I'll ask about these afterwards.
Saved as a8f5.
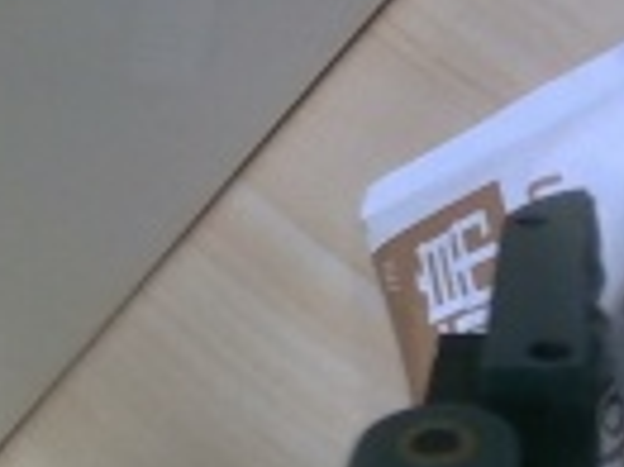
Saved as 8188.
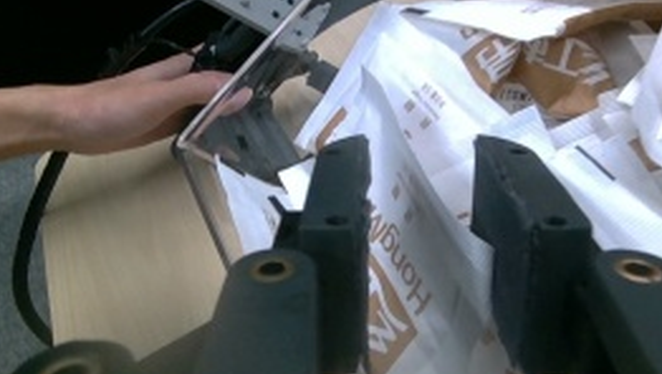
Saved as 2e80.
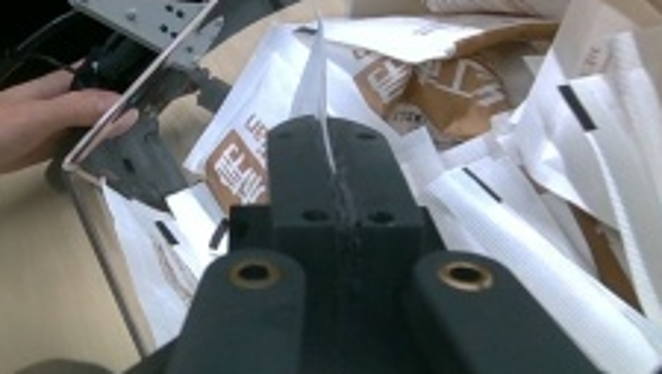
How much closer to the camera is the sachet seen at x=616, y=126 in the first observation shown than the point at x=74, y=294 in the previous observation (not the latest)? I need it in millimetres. 283 mm
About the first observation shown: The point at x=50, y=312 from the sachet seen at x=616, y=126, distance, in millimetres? about 75 mm
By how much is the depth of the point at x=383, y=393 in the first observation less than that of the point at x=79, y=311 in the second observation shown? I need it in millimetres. 259 mm
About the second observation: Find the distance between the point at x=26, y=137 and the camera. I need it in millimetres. about 370 mm
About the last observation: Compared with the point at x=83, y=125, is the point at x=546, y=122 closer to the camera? yes
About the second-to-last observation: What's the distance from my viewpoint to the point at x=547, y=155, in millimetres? about 104 mm
